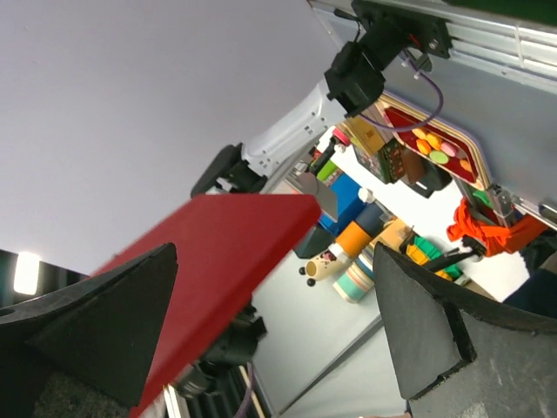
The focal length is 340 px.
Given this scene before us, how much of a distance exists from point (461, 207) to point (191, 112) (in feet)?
2.715

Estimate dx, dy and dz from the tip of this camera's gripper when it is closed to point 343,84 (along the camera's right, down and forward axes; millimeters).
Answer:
(93, -204, 368)

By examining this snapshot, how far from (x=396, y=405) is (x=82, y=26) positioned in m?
2.762

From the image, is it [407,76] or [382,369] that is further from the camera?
[382,369]

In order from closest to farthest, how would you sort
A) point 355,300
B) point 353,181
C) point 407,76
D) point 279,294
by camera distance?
point 407,76, point 355,300, point 353,181, point 279,294

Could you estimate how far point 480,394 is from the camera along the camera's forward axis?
67 mm

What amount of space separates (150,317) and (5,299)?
9.607ft

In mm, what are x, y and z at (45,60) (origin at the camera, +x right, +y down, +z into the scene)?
(-423, -258, 596)

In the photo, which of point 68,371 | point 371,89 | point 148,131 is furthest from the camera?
point 148,131

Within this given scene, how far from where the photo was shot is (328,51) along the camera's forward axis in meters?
0.827

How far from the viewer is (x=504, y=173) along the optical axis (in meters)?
0.705

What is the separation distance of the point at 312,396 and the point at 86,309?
318.0cm

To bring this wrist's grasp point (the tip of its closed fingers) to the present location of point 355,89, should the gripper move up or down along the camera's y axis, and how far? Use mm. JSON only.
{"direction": "up", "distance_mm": 198}

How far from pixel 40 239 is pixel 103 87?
1.272ft

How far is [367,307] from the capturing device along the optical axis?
9.141 feet

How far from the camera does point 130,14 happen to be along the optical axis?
0.611 metres

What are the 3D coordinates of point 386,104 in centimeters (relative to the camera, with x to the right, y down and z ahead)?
(24.9, -25.2, 83.4)

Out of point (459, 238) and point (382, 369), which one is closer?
point (459, 238)

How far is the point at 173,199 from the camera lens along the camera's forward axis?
87.0 centimetres

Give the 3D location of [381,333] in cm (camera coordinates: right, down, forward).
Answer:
(75.0, 98.7, 265.0)

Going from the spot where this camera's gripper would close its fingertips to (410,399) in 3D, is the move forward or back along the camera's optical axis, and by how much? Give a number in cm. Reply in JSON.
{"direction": "back", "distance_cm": 4.7}

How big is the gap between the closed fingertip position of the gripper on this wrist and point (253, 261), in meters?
0.056

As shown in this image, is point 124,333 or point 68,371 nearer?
point 68,371

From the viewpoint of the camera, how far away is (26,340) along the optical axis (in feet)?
0.209

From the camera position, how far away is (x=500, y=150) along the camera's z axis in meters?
0.625

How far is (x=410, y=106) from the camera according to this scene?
0.744 meters

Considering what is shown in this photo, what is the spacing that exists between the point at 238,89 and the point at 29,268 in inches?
98.09
